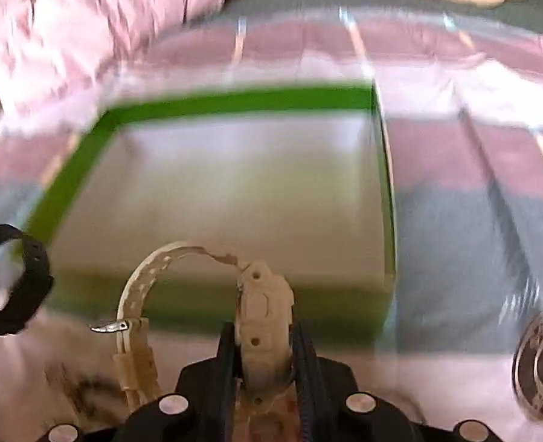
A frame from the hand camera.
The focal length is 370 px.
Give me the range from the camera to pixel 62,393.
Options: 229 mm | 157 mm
229 mm
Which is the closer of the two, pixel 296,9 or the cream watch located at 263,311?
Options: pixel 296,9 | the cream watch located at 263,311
the cream watch located at 263,311
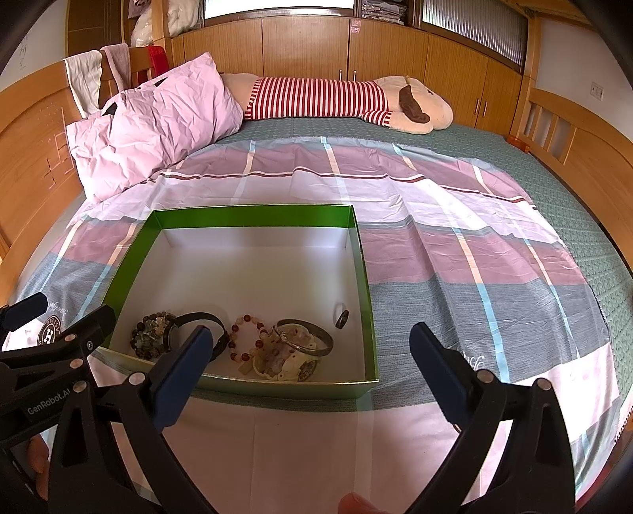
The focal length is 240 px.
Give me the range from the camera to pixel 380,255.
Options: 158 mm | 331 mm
331 mm
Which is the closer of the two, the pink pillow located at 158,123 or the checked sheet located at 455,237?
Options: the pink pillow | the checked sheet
the checked sheet
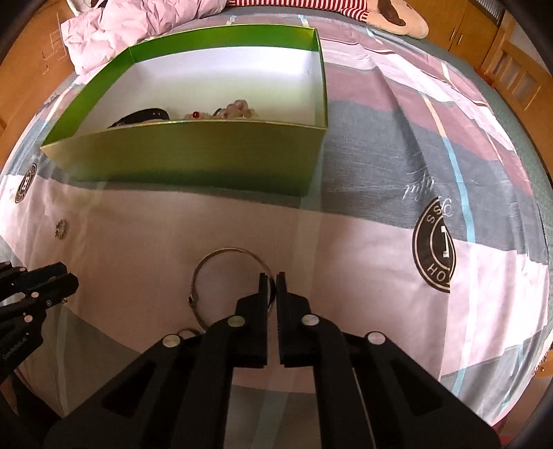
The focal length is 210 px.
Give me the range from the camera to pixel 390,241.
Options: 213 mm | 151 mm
151 mm
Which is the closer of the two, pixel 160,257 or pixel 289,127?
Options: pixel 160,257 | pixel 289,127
pixel 289,127
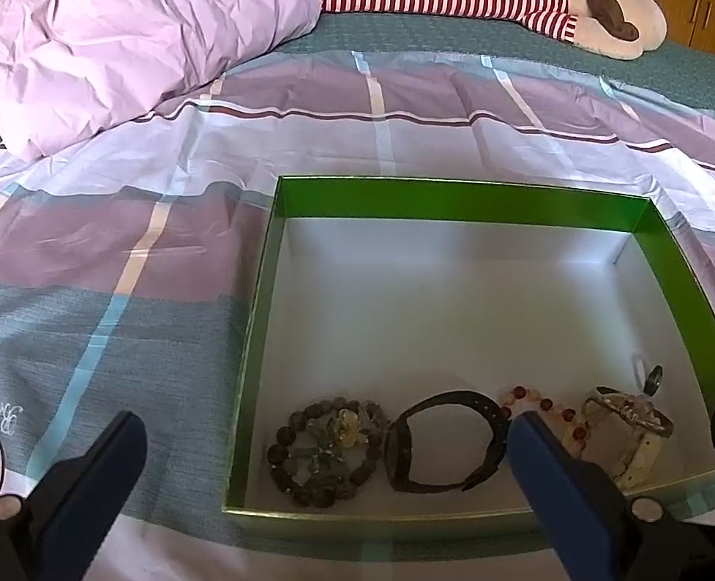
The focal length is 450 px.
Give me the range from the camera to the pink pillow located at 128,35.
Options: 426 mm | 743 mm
426 mm
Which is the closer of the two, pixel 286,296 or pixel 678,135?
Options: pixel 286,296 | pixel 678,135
pixel 286,296
